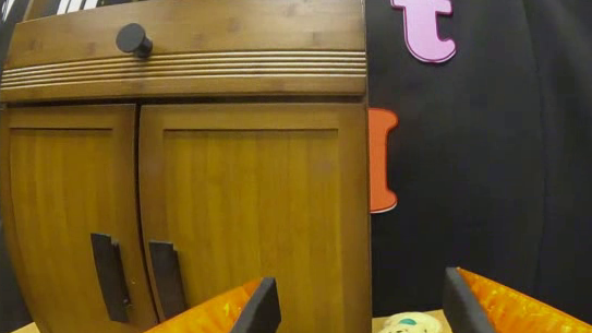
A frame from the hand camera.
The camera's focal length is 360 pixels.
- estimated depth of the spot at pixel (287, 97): 39.6 cm
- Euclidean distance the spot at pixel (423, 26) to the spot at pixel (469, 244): 80.9 cm
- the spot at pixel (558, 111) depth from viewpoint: 85.8 cm
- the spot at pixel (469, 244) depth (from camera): 98.8 cm
